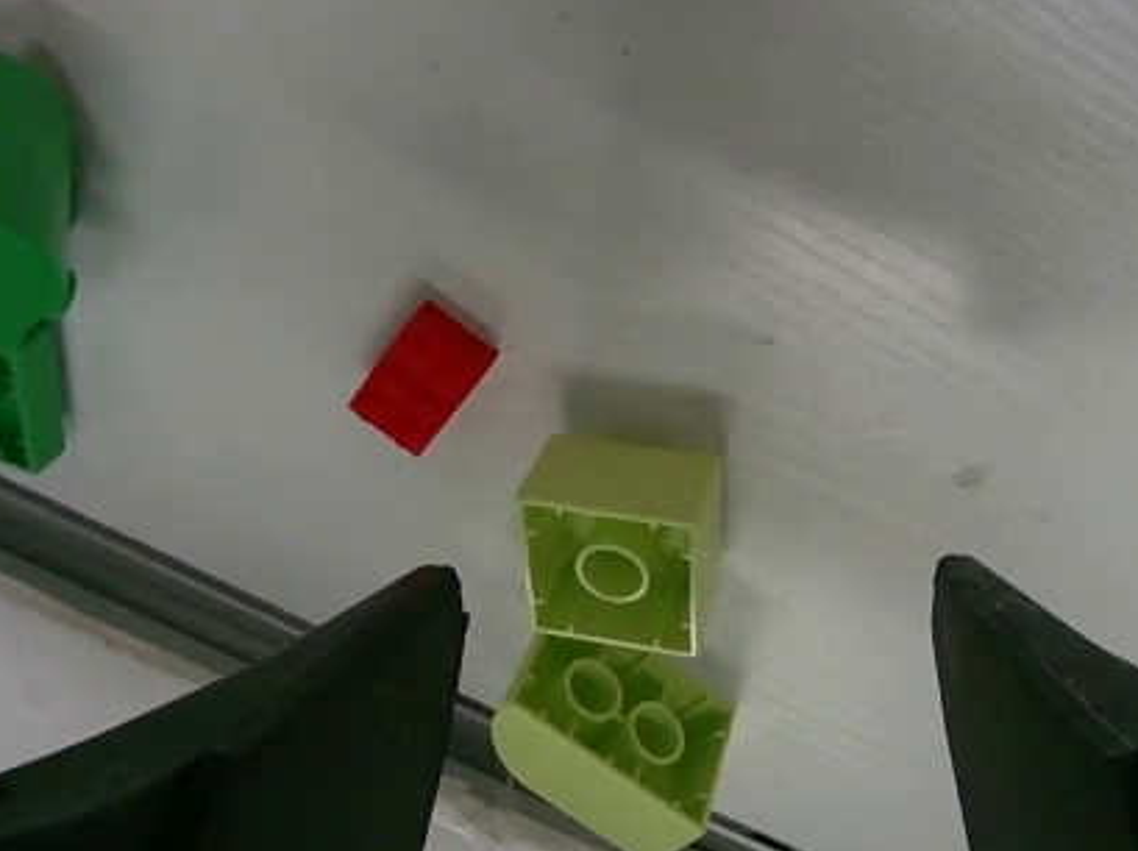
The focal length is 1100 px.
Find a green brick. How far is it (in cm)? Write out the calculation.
Location: (607, 732)
Edge pixels: (518, 673), (710, 797)
Span in pixels = sqrt((710 - 518)**2 + (797 - 673)**2) = 229 px
Real span ~ 4.6 cm
Depth = focal length * real span / span in pixels = 1100 * 4.6 / 229 = 22.1 cm
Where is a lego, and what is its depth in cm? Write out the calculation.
Location: (435, 362)
Edge pixels: (381, 433), (461, 326)
Span in pixels = sqrt((461 - 381)**2 + (433 - 326)**2) = 134 px
Real span ~ 2.5 cm
Depth = focal length * real span / span in pixels = 1100 * 2.5 / 134 = 20.5 cm
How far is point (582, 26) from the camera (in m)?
0.157
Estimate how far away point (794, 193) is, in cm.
16.6
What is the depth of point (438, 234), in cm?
18.2
